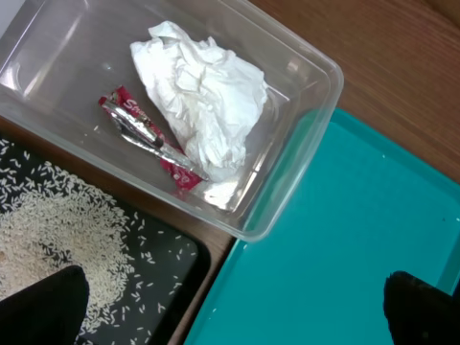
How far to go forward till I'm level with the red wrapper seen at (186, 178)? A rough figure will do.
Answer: 23 centimetres ahead.
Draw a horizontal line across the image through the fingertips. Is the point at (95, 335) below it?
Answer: Yes.
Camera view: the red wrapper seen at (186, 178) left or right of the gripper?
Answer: Left, as far as I can tell.
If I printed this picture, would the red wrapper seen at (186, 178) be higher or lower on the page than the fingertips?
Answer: In the picture, the red wrapper seen at (186, 178) appears higher than the fingertips.
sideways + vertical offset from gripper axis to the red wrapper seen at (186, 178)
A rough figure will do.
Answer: Shift 6 centimetres left and 8 centimetres down.
